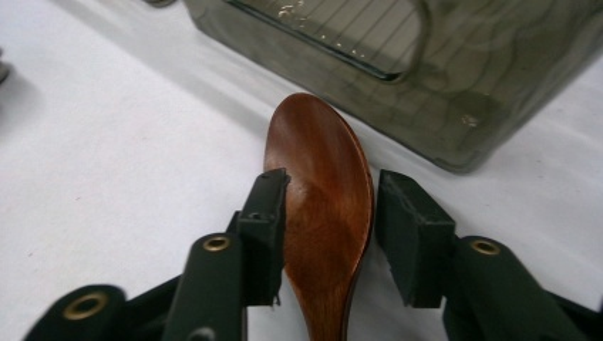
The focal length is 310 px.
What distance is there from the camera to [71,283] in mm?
110

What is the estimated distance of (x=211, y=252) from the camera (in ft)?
0.209

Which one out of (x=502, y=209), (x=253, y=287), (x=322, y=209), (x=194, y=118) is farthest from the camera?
(x=194, y=118)

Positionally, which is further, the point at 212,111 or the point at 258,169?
the point at 212,111

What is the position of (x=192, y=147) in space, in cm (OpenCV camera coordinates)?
(-4.5, -1.0, 13.0)

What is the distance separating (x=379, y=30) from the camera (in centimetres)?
14.7

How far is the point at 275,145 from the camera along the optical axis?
103 mm

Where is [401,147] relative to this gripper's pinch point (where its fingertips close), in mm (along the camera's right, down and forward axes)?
(31, -16, 10)

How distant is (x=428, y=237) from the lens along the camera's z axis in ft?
0.220

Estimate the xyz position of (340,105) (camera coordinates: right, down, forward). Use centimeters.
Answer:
(1.6, -2.6, 12.7)

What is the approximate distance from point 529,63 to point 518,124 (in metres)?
0.025

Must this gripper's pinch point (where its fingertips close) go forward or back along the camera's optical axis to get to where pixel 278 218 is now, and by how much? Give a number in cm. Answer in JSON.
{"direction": "back", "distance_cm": 4.2}

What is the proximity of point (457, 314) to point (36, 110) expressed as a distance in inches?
7.49

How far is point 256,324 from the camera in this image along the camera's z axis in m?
0.101

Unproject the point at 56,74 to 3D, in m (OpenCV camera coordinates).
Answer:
(-0.125, -0.049, 0.157)

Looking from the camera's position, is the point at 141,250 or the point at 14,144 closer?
the point at 141,250

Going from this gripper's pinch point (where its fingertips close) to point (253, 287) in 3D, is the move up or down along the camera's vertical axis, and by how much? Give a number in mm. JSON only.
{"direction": "down", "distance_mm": 20}

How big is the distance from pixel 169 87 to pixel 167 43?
1.18 inches

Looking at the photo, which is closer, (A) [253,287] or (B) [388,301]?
(A) [253,287]

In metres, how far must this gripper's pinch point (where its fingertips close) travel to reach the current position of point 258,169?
0.026

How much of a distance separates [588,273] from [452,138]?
6.0 cm

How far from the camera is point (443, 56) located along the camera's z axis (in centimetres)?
7.8

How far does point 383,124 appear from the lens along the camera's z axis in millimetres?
118

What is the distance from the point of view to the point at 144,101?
5.61 inches

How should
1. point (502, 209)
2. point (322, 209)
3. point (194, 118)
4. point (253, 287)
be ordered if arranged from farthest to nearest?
point (194, 118), point (502, 209), point (322, 209), point (253, 287)

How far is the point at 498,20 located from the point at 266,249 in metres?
0.069
